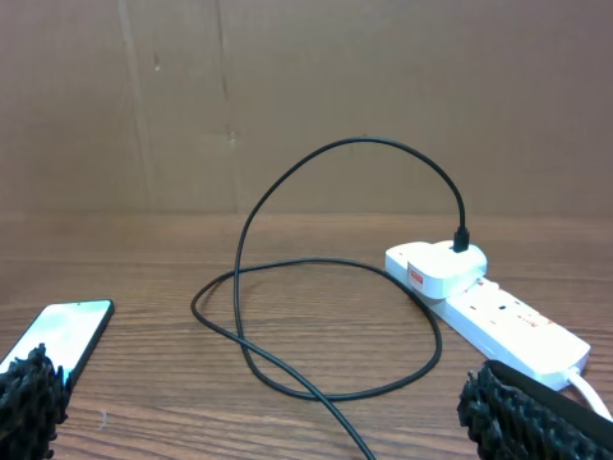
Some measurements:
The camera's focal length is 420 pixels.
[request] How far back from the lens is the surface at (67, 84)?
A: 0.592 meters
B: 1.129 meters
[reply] A: 0.592 meters
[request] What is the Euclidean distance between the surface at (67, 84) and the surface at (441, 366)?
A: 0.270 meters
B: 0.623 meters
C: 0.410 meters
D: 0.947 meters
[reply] B: 0.623 meters
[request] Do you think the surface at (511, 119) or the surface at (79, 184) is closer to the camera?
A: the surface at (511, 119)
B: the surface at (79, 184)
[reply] A: the surface at (511, 119)
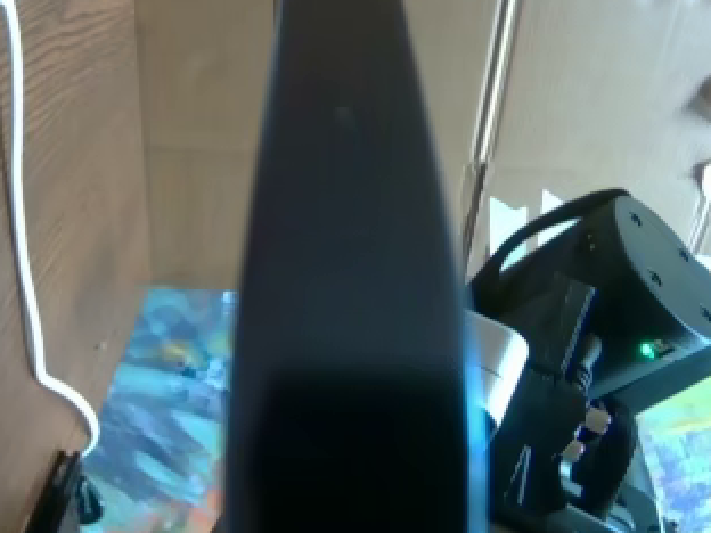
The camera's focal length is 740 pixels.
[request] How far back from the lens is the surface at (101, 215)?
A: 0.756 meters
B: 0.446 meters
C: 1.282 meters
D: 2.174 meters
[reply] A: 0.756 meters
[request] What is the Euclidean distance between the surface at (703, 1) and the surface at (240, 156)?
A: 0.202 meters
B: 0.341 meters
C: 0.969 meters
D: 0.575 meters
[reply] D: 0.575 meters
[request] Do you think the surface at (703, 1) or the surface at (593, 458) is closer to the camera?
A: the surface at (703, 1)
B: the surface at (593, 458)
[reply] B: the surface at (593, 458)
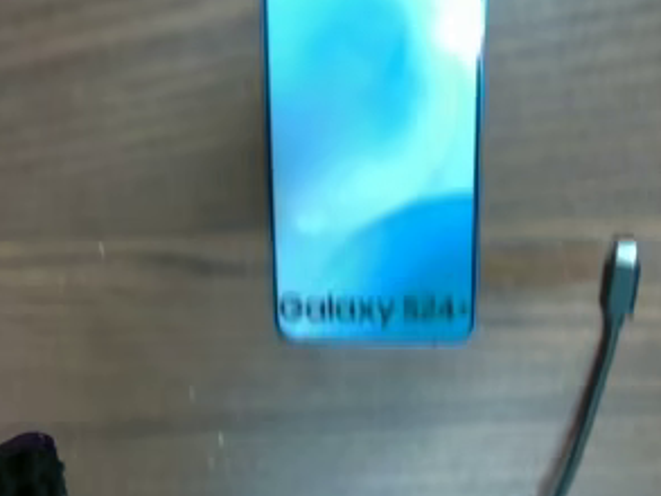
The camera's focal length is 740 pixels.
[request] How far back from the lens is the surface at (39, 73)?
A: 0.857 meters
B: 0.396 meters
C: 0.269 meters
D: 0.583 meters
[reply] C: 0.269 meters
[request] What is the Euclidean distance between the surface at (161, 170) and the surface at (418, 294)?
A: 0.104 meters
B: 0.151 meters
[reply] A: 0.104 meters
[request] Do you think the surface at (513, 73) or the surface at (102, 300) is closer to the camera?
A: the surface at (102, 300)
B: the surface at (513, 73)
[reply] B: the surface at (513, 73)
